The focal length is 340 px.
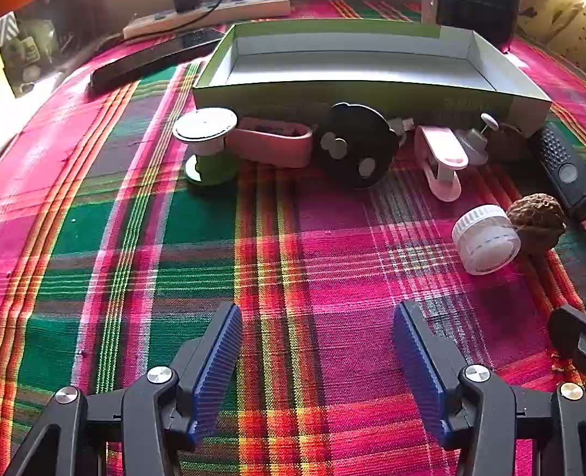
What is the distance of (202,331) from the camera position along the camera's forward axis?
0.126m

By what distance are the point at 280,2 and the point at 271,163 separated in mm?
361

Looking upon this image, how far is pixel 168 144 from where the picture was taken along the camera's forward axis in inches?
8.17

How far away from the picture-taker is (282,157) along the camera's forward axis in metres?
0.173

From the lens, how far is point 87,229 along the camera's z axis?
16.5 cm

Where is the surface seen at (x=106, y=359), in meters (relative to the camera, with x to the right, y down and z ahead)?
(-0.078, 0.051, 0.118)

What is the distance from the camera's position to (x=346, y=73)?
25.5 cm

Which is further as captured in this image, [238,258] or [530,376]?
[238,258]

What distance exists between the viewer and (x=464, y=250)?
0.124 metres

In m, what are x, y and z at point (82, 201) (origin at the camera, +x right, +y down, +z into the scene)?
(-0.133, -0.021, 0.180)

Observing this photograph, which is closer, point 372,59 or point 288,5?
point 372,59

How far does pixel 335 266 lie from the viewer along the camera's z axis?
141 millimetres

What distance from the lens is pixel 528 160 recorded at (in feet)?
0.591

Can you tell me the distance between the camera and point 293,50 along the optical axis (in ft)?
0.953

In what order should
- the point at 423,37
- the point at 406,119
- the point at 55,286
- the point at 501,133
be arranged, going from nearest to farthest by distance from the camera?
the point at 55,286 < the point at 501,133 < the point at 406,119 < the point at 423,37

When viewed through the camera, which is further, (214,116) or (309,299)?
(214,116)

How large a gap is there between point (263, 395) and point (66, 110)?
1.096 feet

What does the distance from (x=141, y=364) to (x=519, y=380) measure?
148mm

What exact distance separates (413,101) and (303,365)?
159 mm

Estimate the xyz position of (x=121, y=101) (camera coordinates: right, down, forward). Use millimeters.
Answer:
(-162, -124, 263)

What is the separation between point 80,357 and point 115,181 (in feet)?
0.370

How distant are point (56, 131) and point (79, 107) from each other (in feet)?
0.133

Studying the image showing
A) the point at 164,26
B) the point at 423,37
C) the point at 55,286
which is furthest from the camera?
the point at 164,26
